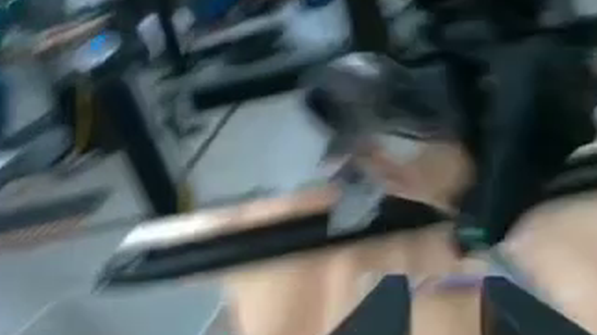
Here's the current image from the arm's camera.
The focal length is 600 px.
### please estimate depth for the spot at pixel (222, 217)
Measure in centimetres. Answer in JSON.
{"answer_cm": 85.2}

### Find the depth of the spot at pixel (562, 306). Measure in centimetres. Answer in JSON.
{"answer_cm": 49.1}

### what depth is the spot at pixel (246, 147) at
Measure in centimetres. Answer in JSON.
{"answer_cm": 381.7}

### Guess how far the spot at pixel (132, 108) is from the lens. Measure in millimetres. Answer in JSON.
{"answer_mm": 1970}

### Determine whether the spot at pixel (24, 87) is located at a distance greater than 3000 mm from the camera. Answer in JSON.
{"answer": true}

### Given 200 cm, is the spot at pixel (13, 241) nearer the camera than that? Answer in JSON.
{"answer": false}

